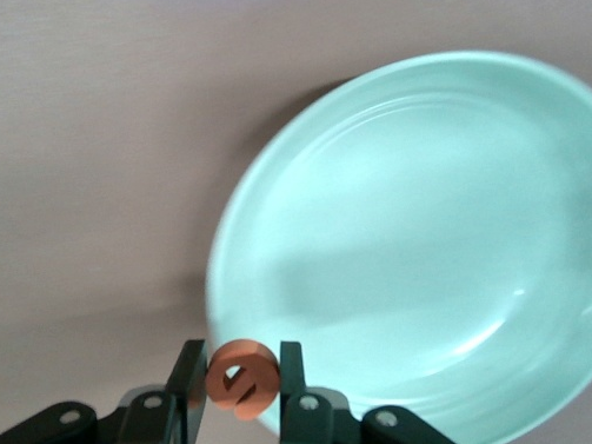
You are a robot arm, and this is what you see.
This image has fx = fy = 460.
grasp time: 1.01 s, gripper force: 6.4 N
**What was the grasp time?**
The grasp time was 1.01 s.

**Are the camera and the surface at <258, 0> separated by more than 260 mm?**
nope

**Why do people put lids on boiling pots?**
A lid traps heat, so the water boils faster and uses less energy.

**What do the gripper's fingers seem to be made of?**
Black plastic or metal

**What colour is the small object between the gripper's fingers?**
It is orange-brown.

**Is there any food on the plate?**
No, the plate is empty.

